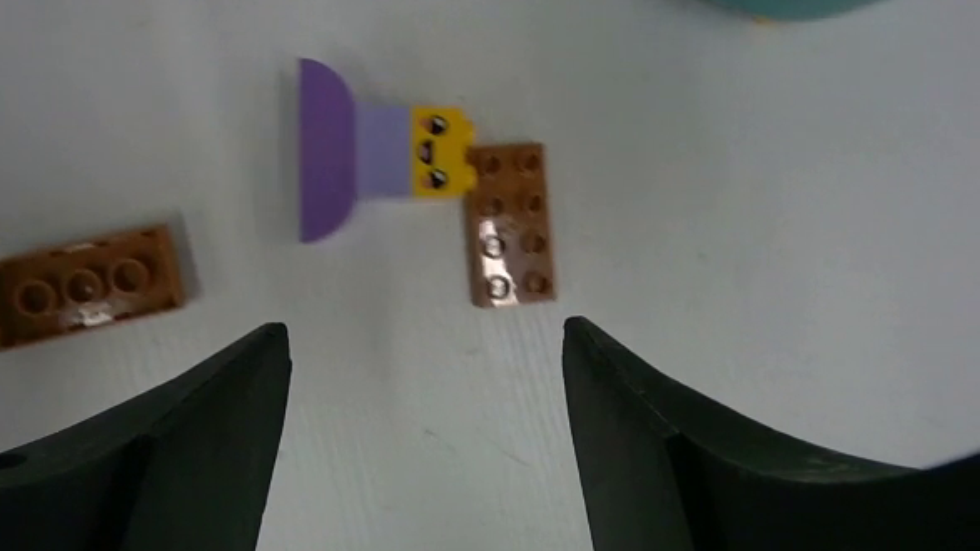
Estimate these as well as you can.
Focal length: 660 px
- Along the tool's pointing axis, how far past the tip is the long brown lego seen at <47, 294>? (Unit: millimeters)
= 57
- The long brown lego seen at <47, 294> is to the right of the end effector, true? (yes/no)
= No
